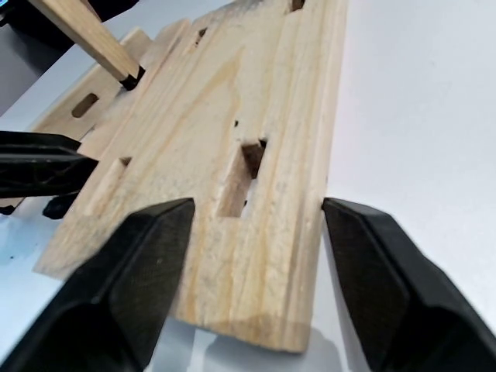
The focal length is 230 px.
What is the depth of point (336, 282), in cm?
8.7
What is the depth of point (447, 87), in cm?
11.3
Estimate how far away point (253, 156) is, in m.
0.115
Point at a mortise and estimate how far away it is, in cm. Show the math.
Pixel: (91, 98)
Edges: (73, 117), (96, 94)
Span in pixels = √((96 - 73)² + (117 - 94)²) = 33 px
Real span ≈ 3.3 cm
Distance = focal length · real span / span in pixels = 230 · 3.3 / 33 = 23.0 cm
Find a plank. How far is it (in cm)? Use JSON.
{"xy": [71, 15], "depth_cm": 15.8}
